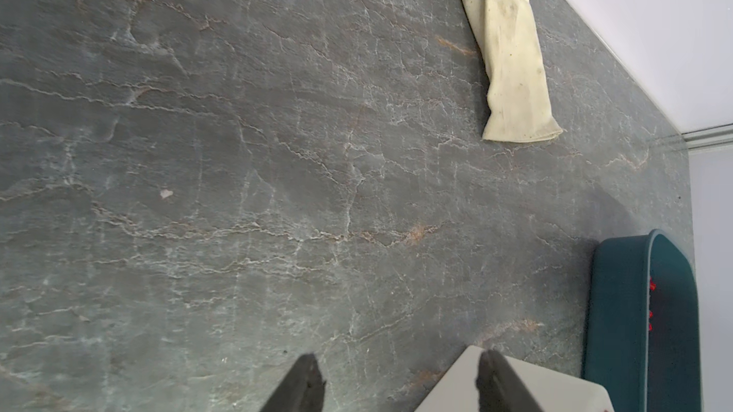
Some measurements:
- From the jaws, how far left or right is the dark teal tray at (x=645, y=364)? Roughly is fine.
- 24 centimeters to the right
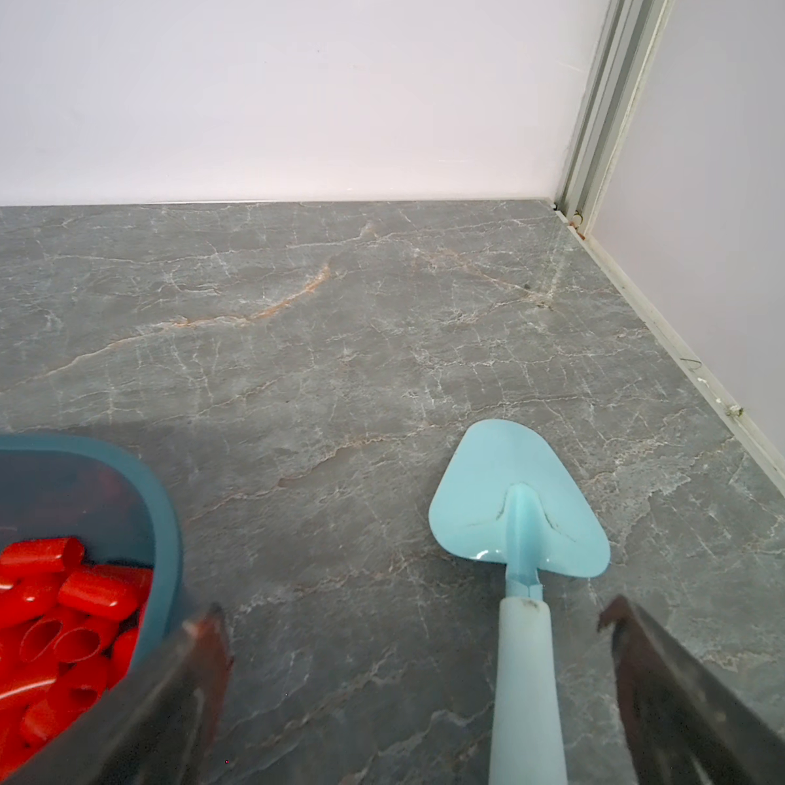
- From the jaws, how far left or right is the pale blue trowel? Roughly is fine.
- 4 centimeters to the right
